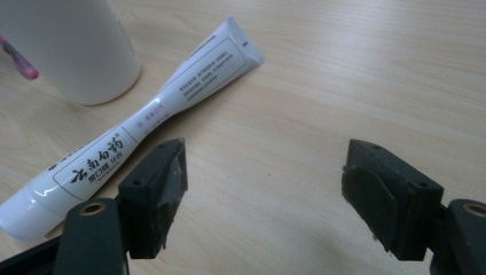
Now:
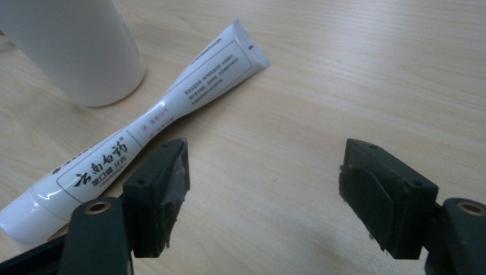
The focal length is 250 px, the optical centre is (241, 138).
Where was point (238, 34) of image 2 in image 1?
[233, 31]
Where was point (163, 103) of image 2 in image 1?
[158, 100]
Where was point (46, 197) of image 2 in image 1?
[43, 194]
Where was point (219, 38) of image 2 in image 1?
[213, 35]
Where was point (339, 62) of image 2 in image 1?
[333, 58]
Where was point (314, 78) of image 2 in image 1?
[308, 74]
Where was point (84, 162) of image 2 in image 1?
[80, 158]
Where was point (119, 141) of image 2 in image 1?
[115, 137]
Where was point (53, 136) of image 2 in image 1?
[49, 135]
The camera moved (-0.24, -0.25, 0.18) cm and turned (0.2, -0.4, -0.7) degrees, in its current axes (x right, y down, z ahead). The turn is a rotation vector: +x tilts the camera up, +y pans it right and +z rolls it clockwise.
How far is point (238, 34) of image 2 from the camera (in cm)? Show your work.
Same point in image 1: (233, 31)
Lens distortion: small
With the camera's turn undone = (233, 31) rotated by (-0.2, 0.4, 0.7) degrees = (236, 32)
Parallax in x = 236 - 238 = -2 px, too small to triangulate
Estimated depth: about 19.5 cm
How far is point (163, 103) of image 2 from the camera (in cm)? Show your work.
Same point in image 1: (158, 100)
Lens distortion: small
With the camera's turn undone = (158, 100) rotated by (-0.2, 0.4, 0.7) degrees = (160, 100)
Parallax in x = 160 - 163 = -3 px, too small to triangulate
Estimated depth: about 15.8 cm
